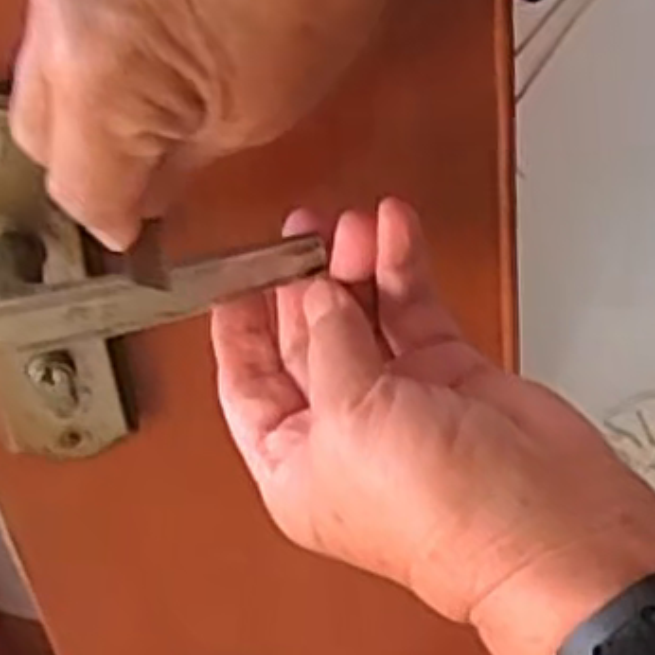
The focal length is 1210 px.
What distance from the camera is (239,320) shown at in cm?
38.3

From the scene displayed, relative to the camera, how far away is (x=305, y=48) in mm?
277

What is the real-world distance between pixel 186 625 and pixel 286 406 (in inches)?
8.78

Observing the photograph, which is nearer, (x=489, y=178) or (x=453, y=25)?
(x=453, y=25)

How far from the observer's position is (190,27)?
0.269m

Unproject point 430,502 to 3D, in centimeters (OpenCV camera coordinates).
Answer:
(2.6, 4.3, 30.0)

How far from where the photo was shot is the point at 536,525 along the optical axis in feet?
0.963

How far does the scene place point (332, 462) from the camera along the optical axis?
32.0 cm

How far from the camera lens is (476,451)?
0.994 ft

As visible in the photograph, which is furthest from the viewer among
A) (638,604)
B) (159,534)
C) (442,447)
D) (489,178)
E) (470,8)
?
(159,534)

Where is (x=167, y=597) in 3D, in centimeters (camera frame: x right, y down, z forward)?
(-6.9, 11.7, 53.2)

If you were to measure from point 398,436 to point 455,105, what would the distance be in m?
0.148

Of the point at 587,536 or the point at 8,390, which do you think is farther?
the point at 8,390

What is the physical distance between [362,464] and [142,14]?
0.123 meters

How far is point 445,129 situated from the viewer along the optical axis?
1.365ft

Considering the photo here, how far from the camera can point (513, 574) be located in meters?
0.289

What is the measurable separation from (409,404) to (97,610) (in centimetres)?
25.5

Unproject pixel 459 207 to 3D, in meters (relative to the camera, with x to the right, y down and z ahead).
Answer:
(0.048, -0.043, 0.435)

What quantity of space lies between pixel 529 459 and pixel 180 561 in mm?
249

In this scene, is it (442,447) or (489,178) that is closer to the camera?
(442,447)

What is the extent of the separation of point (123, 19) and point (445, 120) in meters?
0.170

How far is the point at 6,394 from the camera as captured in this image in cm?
43.4

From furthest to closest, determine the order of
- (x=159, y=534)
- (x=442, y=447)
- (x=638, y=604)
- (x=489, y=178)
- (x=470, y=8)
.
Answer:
(x=159, y=534), (x=489, y=178), (x=470, y=8), (x=442, y=447), (x=638, y=604)
